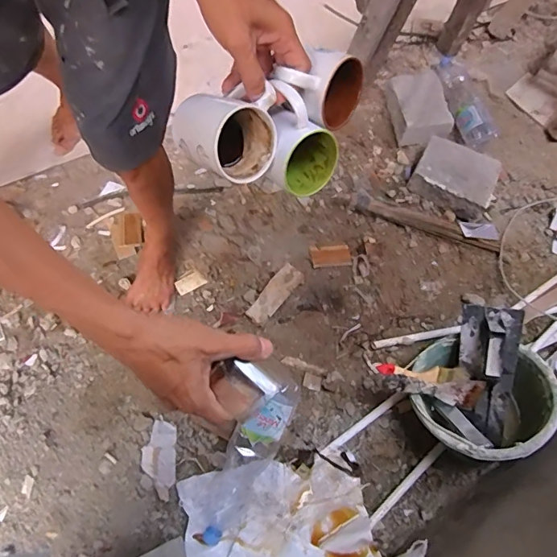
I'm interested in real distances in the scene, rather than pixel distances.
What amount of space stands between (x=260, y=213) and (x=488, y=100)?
83.5cm

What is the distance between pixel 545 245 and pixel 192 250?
906 mm

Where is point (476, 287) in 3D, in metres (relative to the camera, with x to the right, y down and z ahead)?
(0.491, 0.023, 1.133)

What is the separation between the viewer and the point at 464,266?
3.810 feet

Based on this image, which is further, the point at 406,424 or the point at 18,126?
the point at 18,126

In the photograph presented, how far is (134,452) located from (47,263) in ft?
2.29

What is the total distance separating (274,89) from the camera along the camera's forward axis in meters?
0.49

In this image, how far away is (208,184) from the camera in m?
1.24

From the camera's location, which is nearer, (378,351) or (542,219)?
(378,351)

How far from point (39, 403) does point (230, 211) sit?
0.63m

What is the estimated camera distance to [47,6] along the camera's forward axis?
20.64 inches

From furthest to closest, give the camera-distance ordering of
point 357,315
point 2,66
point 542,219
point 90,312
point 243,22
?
point 542,219 > point 357,315 > point 2,66 > point 243,22 > point 90,312

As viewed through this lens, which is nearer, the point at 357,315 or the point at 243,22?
the point at 243,22

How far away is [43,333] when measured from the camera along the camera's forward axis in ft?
3.52

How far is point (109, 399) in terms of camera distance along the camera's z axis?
98.0cm

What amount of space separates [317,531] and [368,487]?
5.19 inches

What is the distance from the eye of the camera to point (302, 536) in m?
0.86

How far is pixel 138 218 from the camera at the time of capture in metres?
1.16

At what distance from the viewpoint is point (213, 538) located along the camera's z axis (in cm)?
85.3

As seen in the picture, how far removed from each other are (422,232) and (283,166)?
0.77 m

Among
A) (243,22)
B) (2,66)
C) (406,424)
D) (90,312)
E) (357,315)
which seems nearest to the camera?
(90,312)

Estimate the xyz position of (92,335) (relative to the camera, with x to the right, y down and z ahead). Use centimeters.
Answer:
(-15.2, 4.7, 37.6)

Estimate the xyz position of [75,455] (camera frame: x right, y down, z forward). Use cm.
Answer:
(-42.2, 36.8, 95.0)
